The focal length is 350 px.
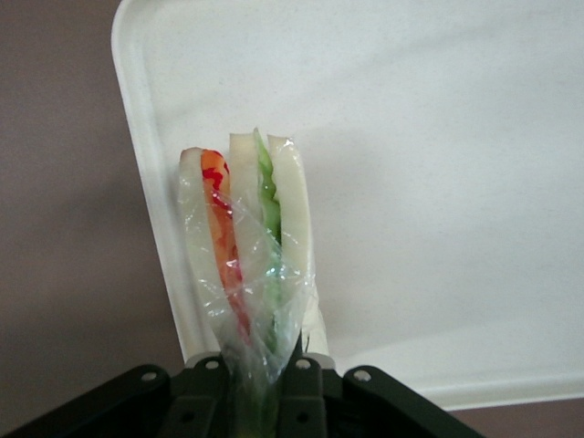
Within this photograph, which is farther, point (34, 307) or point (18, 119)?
point (34, 307)

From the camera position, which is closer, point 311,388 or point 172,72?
point 311,388

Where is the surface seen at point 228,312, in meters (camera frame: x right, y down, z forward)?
(-0.025, 0.034, 0.134)

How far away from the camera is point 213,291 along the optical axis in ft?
0.449

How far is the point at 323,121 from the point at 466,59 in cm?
8.0

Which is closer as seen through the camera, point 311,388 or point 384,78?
point 311,388

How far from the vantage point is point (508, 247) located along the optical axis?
8.39 inches

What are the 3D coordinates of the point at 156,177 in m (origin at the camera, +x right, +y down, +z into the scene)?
(-0.076, -0.025, 0.194)

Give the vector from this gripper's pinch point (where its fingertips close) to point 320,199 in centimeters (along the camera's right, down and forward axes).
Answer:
(2.7, -6.6, 3.9)

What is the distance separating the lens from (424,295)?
0.221 meters

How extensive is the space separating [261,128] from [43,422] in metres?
0.150

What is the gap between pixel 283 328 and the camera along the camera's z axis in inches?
5.13

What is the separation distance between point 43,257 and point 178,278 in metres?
0.083

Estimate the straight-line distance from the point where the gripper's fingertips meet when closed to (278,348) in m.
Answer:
0.038

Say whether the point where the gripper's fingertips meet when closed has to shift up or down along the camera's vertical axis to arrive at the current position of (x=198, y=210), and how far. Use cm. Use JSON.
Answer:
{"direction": "up", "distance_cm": 5.8}

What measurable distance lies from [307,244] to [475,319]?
5.91 inches

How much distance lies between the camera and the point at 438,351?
0.763 feet

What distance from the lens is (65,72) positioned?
0.601 ft

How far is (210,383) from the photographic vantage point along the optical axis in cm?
10.7

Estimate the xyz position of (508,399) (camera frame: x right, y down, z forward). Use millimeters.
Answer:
(148, 121, 243)

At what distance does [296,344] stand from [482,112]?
157 millimetres

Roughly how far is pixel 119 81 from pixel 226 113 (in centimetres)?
5.9

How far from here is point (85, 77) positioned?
0.604 feet

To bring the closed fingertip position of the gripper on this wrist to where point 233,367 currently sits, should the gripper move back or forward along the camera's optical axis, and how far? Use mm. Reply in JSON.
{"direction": "back", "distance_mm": 43}

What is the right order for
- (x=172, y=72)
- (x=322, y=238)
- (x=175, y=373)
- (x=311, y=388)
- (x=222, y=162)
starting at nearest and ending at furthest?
(x=311, y=388), (x=222, y=162), (x=172, y=72), (x=322, y=238), (x=175, y=373)

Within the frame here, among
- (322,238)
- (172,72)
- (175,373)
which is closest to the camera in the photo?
(172,72)

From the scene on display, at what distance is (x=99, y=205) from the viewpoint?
204 millimetres
